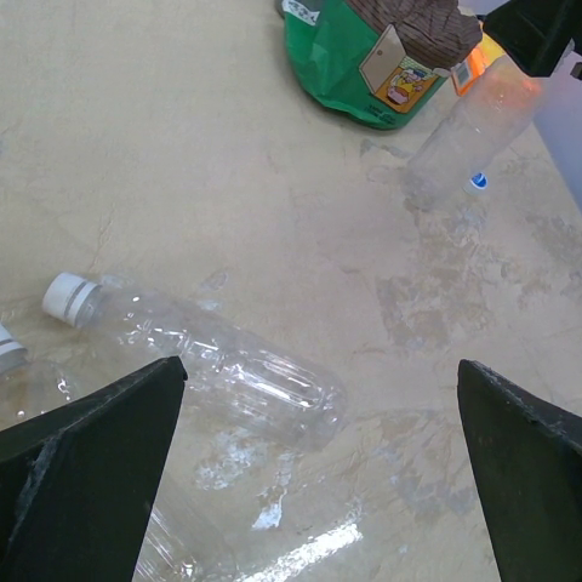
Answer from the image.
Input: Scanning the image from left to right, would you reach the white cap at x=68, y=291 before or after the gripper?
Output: Before.
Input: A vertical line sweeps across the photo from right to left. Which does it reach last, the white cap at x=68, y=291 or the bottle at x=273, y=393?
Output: The white cap.
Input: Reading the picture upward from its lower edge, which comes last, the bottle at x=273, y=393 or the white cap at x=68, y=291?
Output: The white cap.
